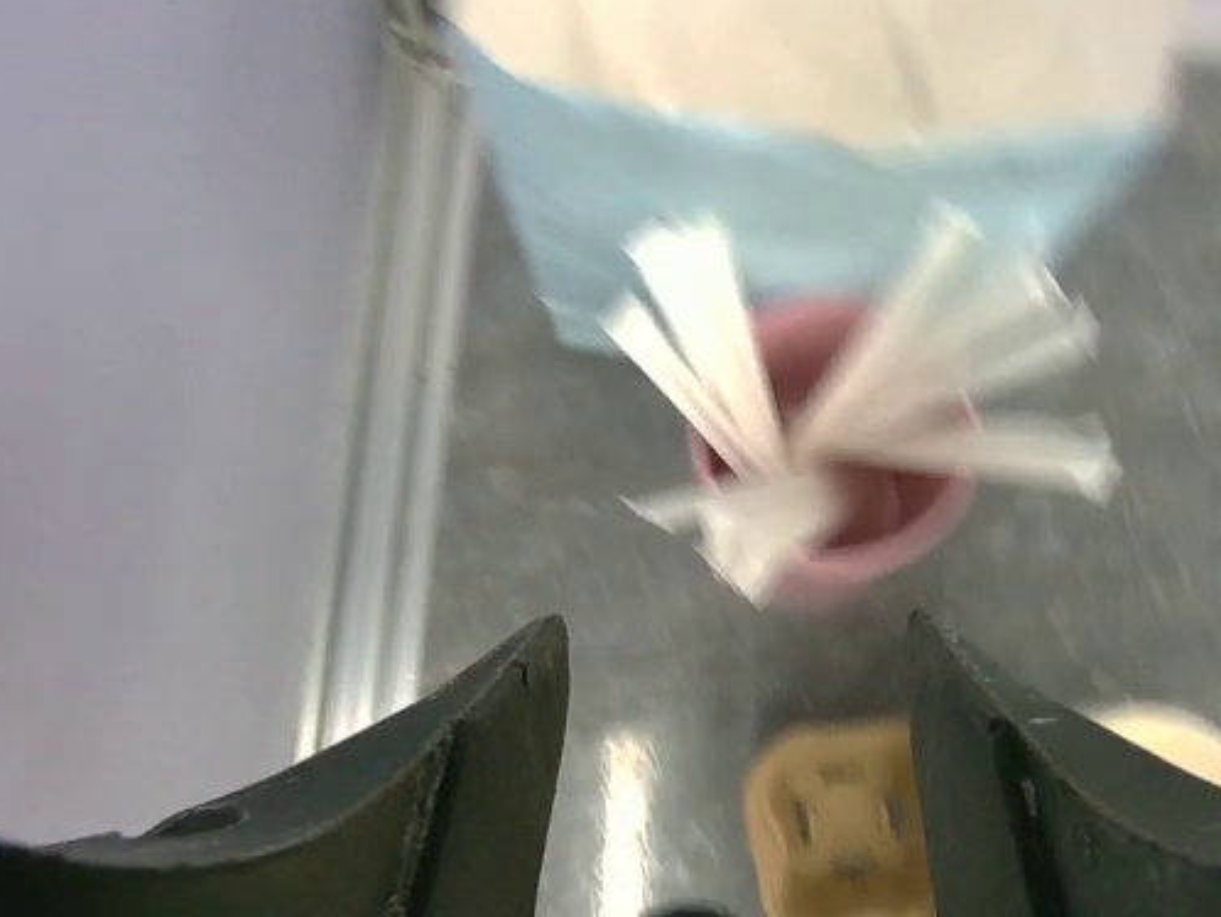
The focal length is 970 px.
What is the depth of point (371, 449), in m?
0.525
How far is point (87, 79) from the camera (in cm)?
32.7
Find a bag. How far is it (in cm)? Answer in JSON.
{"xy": [1028, 123], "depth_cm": 27.1}
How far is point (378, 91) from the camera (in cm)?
58.2
